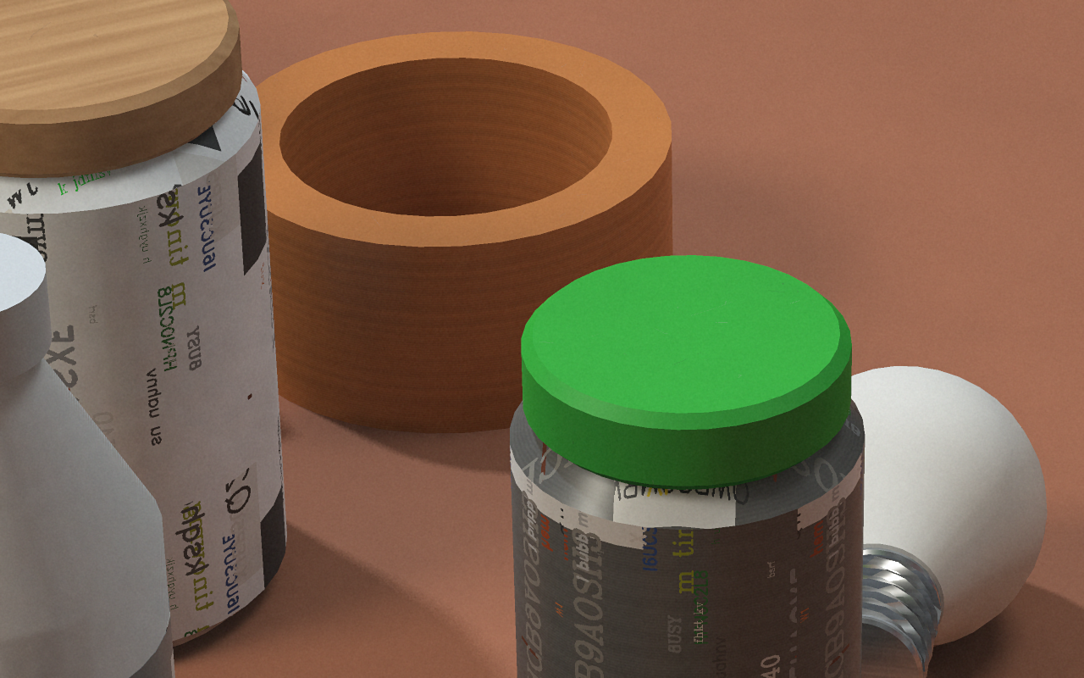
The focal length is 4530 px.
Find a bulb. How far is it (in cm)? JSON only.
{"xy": [940, 514], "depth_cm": 90.0}
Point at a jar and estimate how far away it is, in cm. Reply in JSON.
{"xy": [688, 478], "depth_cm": 75.1}
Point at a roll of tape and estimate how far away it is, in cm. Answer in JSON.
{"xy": [446, 150], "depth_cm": 107.8}
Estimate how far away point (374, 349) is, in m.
1.005
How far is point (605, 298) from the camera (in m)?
0.779
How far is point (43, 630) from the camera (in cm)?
74.2
